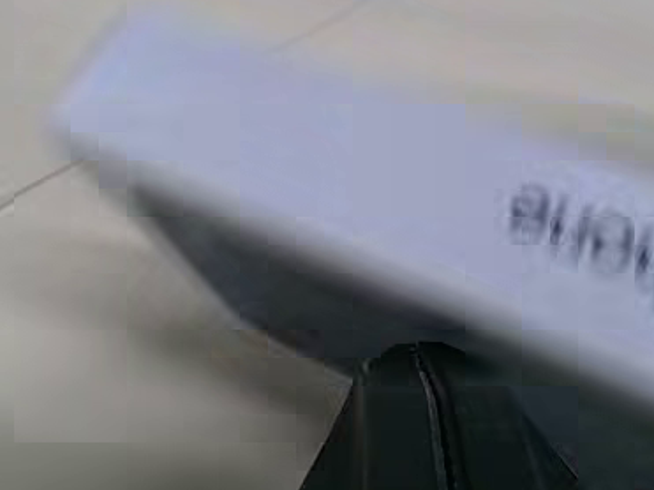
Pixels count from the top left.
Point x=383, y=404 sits 0.070 meters from the camera.
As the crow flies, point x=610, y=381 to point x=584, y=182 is 0.023 meters.
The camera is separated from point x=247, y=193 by 0.088 meters.
